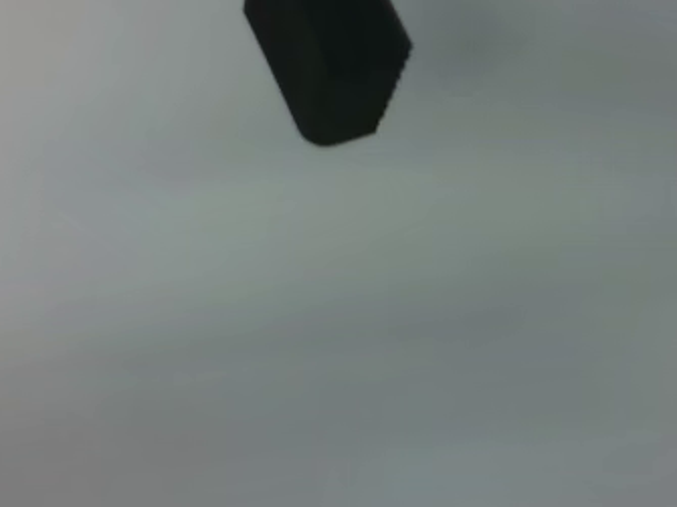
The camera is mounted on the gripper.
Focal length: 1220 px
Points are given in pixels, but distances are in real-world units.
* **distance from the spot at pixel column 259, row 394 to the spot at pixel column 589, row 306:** 63 mm
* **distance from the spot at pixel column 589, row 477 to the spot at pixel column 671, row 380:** 24 mm
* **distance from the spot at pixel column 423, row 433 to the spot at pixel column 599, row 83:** 83 mm
